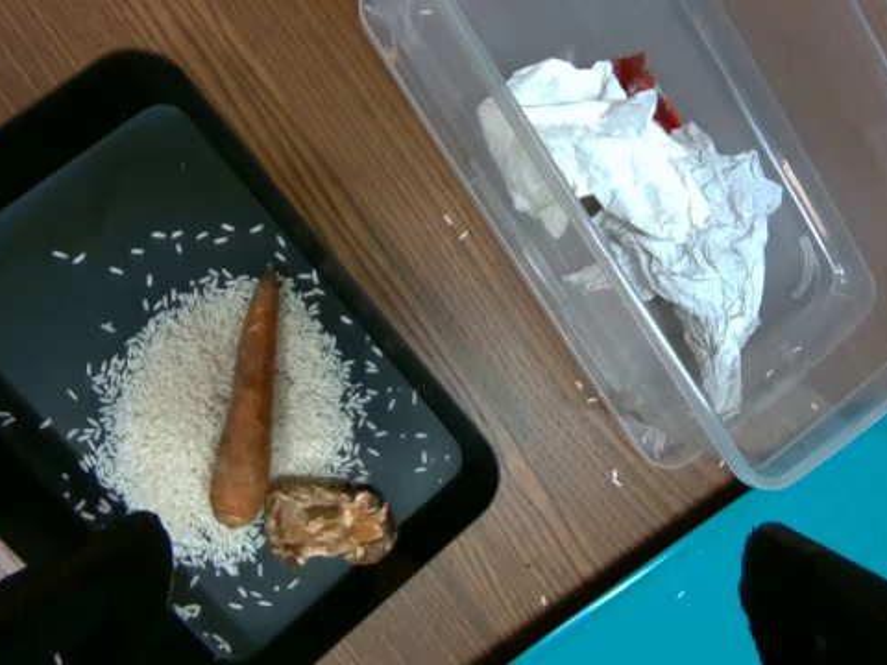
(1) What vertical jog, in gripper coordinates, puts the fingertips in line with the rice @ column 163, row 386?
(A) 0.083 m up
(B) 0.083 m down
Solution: B
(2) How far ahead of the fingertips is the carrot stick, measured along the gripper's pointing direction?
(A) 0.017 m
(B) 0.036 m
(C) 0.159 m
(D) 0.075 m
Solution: C
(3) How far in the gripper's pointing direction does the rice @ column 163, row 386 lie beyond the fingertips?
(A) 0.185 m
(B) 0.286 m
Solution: A
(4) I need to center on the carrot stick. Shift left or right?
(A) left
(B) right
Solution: A
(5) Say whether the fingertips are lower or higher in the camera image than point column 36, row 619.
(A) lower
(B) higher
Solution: B
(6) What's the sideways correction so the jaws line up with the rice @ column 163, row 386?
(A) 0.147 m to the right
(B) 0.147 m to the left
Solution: B
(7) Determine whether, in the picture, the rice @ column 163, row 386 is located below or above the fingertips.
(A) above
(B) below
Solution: A
